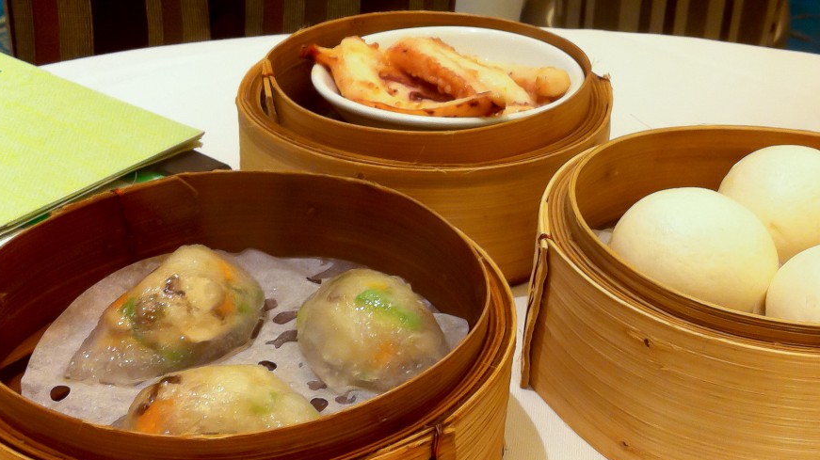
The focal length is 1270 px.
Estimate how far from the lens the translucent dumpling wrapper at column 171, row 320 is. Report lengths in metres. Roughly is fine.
0.41 m
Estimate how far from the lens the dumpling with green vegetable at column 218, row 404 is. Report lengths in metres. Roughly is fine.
0.37 m
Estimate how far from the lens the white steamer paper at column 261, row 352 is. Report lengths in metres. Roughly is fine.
0.42 m
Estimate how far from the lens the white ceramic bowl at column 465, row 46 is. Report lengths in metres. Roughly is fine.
0.57 m
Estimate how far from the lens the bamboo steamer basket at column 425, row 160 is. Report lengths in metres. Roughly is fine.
0.47 m
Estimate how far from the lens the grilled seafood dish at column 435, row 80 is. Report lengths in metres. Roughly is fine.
0.52 m
